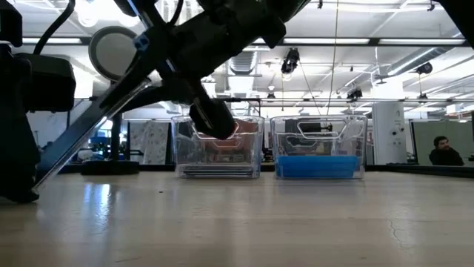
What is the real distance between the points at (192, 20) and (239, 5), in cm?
5.5
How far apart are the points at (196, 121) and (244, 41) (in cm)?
10.8
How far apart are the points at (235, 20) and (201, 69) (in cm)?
6.3
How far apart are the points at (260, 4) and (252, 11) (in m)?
0.015
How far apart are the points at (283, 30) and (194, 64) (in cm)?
11.0
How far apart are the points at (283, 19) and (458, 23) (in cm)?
29.3
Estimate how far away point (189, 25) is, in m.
0.223
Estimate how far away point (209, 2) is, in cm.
29.6
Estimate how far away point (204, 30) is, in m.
0.234
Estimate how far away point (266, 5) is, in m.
0.268
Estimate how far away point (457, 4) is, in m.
0.355
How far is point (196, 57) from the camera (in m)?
0.233
